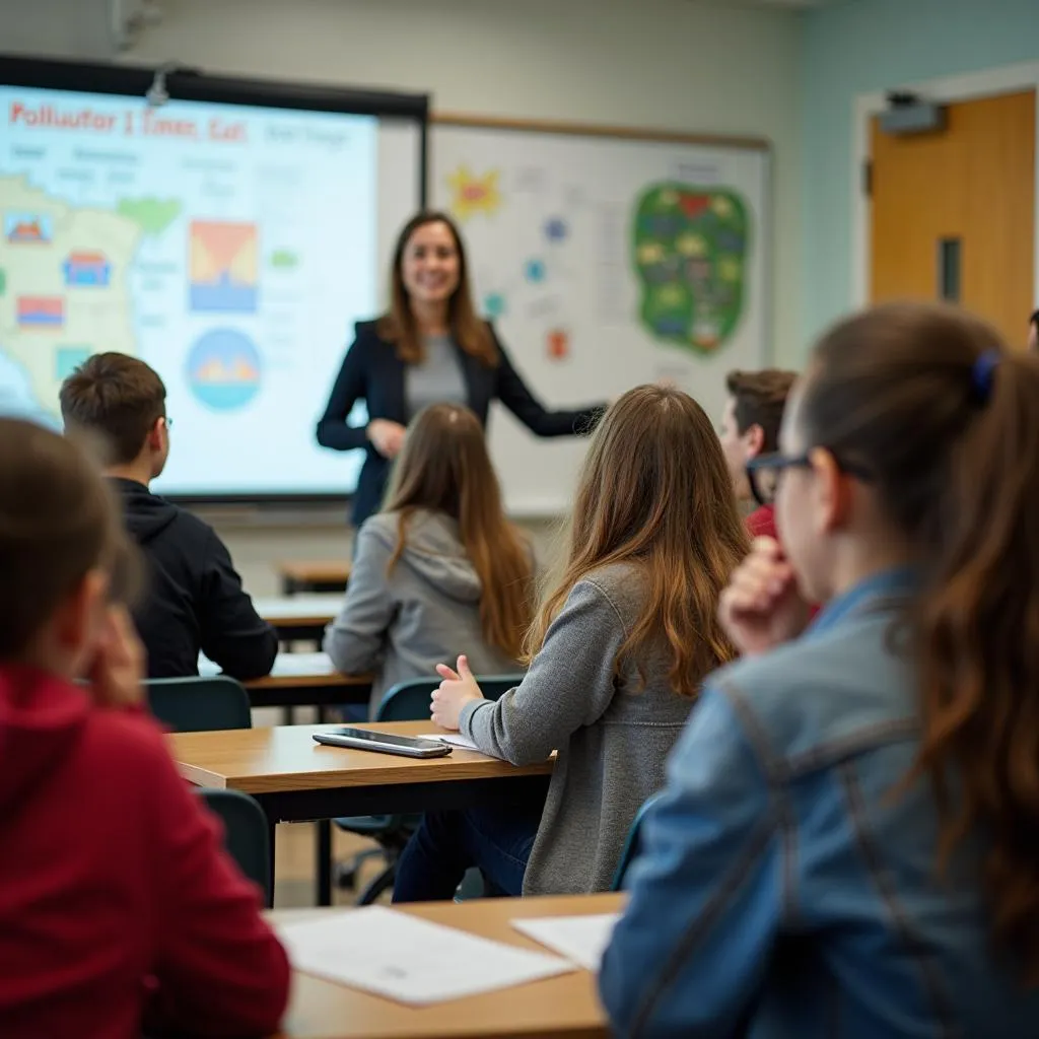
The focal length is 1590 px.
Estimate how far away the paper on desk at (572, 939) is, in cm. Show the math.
Edges: (512, 922), (601, 958)
Actual size ≈ 9.0 cm
Apparent size = √((601 − 512)² + (958 − 922)²) = 96 px
Distance = focal length × actual size ÷ apparent size = 1590 × 9.0 ÷ 96 = 149.1 cm
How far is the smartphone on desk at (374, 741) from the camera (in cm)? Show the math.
Edges: (316, 733), (451, 752)
Actual size ≈ 20.8 cm
Apparent size = √((451 − 316)² + (752 − 733)²) = 136 px
Distance = focal length × actual size ÷ apparent size = 1590 × 20.8 ÷ 136 = 243.2 cm
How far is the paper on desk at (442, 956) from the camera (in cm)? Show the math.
Edges: (274, 917), (573, 967)
Actual size ≈ 26.9 cm
Apparent size = √((573 − 274)² + (967 − 917)²) = 303 px
Distance = focal length × actual size ÷ apparent size = 1590 × 26.9 ÷ 303 = 141.2 cm
